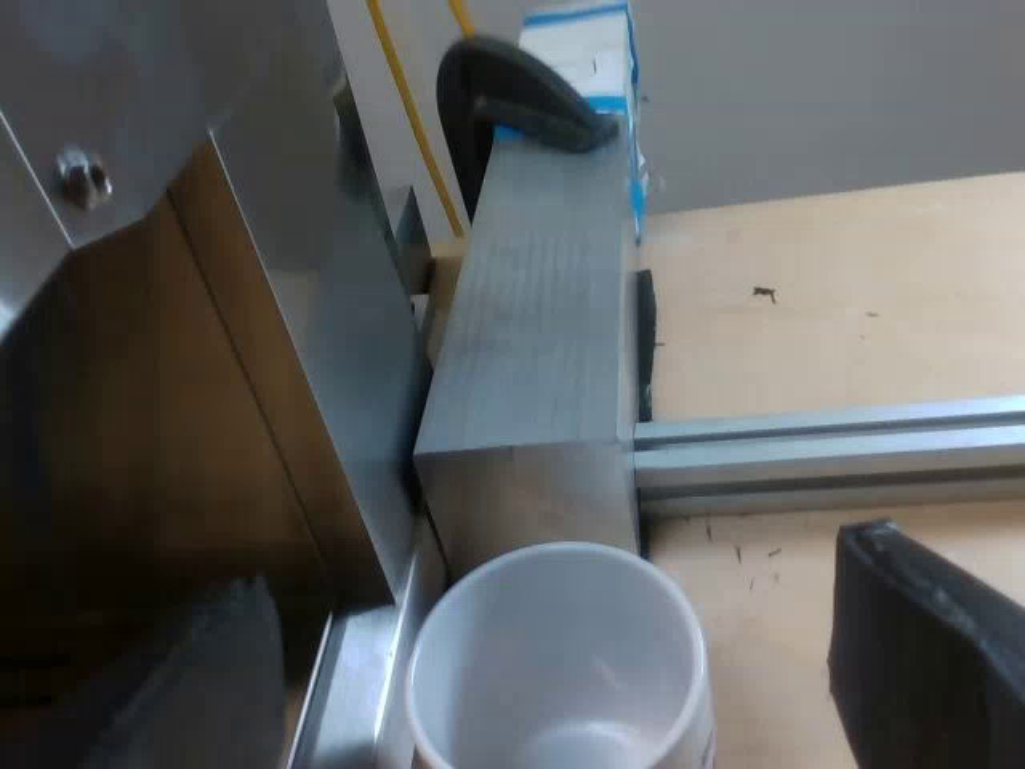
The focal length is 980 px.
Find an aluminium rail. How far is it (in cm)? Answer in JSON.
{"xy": [833, 449], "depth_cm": 39.8}
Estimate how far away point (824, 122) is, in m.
1.054
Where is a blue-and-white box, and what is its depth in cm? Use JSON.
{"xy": [585, 48], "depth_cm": 63.6}
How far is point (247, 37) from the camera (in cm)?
25.8
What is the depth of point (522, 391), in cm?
38.1
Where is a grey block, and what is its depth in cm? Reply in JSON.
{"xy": [537, 289], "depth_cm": 43.7}
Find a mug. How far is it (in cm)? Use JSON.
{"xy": [481, 641], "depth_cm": 29.7}
